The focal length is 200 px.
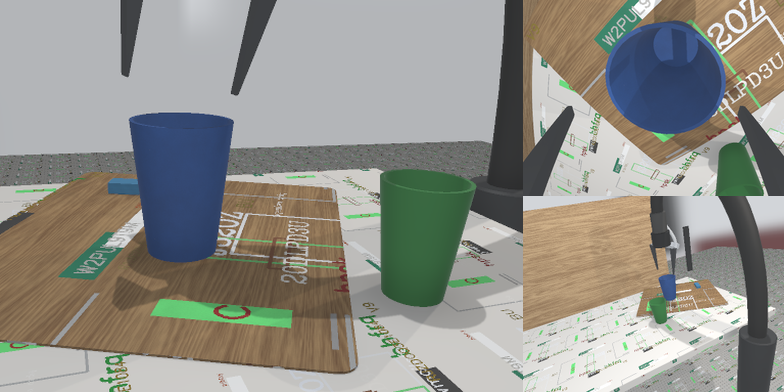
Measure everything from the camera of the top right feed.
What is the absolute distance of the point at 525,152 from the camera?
2.917ft

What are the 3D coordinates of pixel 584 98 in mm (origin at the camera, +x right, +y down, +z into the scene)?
(-107, 1, 297)

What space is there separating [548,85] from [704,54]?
0.830 ft

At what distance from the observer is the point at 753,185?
208mm

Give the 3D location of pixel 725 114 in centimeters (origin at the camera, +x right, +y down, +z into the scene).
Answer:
(10.1, 2.4, 26.7)

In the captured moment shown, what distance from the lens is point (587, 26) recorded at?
24.0cm

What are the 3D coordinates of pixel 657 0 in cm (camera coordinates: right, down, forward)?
(0.5, -11.1, 21.1)

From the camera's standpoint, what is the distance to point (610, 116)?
0.305 meters

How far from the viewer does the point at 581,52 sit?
0.853ft

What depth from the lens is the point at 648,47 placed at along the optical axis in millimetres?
217

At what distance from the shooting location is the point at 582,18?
236 mm

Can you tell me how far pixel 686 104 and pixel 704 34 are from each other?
0.097 metres

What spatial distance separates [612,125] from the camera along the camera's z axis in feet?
1.035

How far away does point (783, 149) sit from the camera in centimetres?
28.2
